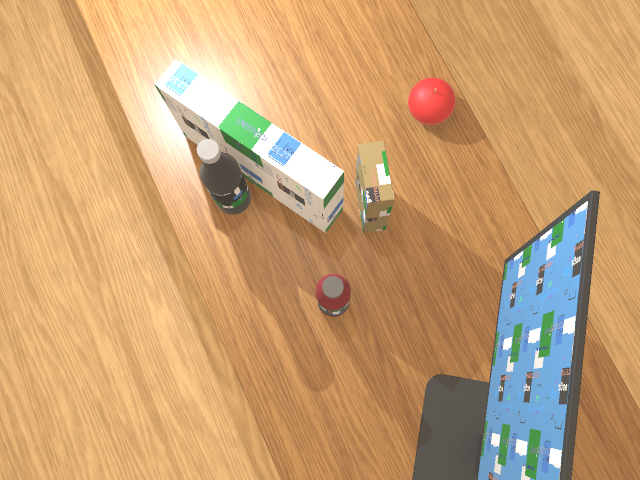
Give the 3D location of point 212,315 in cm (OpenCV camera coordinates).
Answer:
(-17.5, 12.3, 109.3)

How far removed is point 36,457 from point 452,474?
1.188 meters

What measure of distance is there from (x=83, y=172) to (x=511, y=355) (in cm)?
141.5

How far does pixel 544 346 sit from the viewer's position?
2.428ft

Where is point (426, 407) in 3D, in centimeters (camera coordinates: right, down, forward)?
(16.6, 26.0, 104.2)

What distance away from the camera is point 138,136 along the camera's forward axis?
116.6cm

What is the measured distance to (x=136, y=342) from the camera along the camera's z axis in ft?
5.862

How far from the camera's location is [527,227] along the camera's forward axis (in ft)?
3.648

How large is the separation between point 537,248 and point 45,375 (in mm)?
1409

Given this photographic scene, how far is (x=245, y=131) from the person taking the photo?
94.8cm

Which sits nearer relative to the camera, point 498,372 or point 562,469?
point 562,469

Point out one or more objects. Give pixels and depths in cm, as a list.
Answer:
- box (255, 146): 94.3 cm

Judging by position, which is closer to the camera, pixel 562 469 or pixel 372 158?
pixel 562 469

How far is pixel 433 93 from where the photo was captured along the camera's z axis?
1.092 meters

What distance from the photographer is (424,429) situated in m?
1.035

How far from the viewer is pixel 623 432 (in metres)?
1.036

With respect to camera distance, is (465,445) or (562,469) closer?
(562,469)

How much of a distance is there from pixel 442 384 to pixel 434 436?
80 millimetres
